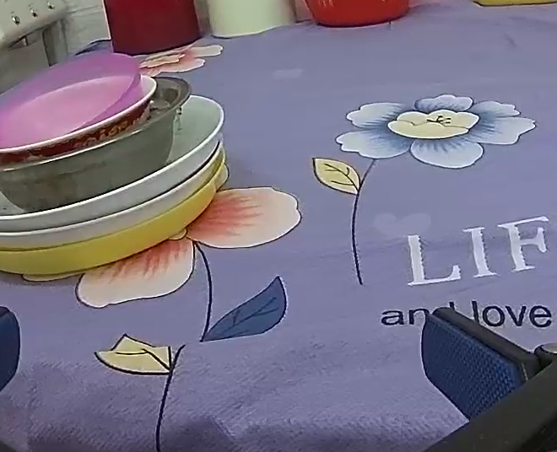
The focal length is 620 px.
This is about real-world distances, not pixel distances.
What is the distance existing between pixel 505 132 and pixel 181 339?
0.845 ft

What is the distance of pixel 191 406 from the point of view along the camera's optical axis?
0.213 meters

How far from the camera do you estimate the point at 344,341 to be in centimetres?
22.9

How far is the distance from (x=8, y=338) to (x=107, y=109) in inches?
8.85

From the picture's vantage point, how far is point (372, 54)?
632mm

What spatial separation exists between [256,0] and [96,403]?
0.707 metres

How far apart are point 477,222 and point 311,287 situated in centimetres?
9.0

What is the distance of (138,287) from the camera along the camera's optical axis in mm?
294

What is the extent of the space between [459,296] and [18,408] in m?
0.179

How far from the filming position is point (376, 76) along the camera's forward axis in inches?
21.96

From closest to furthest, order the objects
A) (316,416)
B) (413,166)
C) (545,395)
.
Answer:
(545,395), (316,416), (413,166)

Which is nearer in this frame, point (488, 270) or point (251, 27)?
point (488, 270)

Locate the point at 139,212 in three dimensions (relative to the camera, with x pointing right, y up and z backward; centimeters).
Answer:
(-6.8, 0.6, -30.7)

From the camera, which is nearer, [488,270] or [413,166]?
[488,270]

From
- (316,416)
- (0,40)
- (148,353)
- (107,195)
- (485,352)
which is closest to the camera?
(485,352)

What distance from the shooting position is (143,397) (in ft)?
0.718

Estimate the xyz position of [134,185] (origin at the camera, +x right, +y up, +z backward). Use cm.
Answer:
(-6.9, 1.9, -29.7)

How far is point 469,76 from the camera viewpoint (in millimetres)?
516

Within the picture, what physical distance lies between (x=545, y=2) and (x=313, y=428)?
2.566 feet

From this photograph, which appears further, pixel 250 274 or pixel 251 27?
pixel 251 27

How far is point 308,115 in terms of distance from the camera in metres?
0.487

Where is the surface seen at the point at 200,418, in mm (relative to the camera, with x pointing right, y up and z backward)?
(-26, -66, -207)

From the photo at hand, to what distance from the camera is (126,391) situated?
0.221 meters
